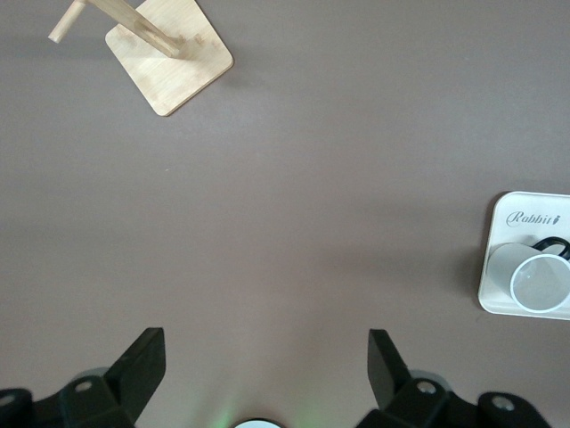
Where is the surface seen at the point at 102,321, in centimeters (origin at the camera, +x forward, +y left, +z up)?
(67.5, 36.5, -20.4)

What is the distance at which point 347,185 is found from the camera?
602mm

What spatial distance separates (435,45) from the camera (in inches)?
21.77

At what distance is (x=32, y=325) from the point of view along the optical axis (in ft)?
2.249

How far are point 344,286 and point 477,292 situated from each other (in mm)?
242

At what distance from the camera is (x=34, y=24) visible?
58.5 cm

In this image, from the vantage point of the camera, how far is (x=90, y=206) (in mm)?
635

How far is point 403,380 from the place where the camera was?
0.372 feet

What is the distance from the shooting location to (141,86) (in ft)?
1.918

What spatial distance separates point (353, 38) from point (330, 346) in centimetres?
54.6

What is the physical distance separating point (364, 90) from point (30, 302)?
74.8cm

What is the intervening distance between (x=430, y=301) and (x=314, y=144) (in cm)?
35.4

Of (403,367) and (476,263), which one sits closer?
(403,367)

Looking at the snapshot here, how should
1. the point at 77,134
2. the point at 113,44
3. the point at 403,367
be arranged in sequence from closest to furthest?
the point at 403,367, the point at 113,44, the point at 77,134

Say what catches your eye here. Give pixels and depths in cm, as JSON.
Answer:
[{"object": "tray", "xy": [527, 231], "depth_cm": 59.6}]

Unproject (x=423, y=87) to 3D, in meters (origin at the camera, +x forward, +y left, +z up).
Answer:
(0.566, -0.224, 0.214)

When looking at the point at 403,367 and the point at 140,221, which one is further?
the point at 140,221

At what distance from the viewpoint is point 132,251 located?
0.646 m
